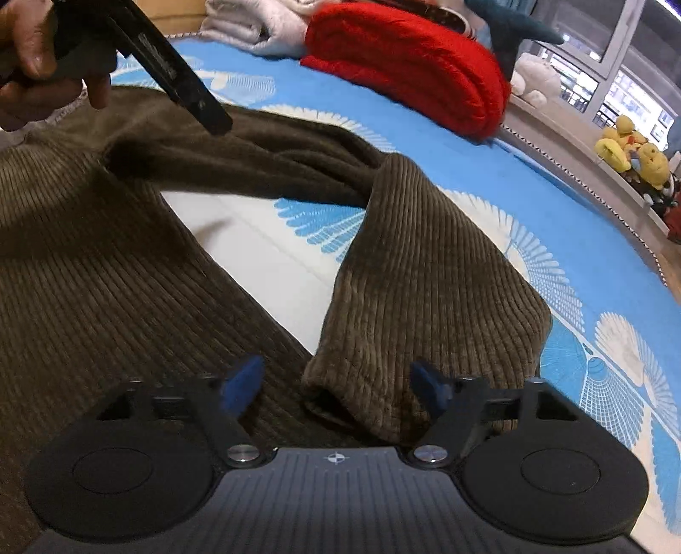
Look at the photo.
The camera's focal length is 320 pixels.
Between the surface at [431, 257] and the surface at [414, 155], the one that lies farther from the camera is the surface at [414, 155].
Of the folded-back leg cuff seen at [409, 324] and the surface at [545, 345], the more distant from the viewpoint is the surface at [545, 345].
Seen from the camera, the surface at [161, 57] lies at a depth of thirteen centimetres.
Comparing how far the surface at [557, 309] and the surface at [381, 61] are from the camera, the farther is the surface at [381, 61].
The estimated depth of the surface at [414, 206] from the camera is twenty-seven centimetres.
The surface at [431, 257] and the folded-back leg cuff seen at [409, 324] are seven centimetres apart.
